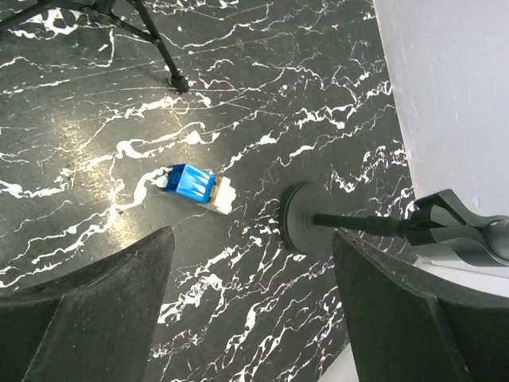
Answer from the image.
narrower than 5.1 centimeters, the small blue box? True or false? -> true
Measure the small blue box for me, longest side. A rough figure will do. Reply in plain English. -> Around 5 centimeters long.
